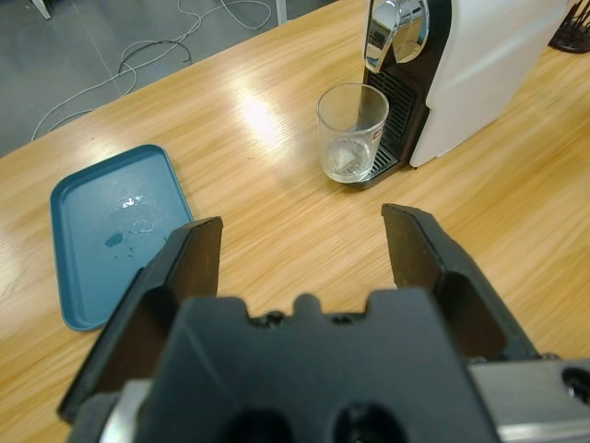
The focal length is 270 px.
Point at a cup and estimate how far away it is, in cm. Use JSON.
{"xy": [353, 110], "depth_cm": 31.8}
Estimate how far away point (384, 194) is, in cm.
35.8
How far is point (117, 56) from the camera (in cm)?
182.3
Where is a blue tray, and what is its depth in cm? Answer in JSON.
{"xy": [117, 209], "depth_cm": 37.1}
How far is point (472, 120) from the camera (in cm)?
35.0
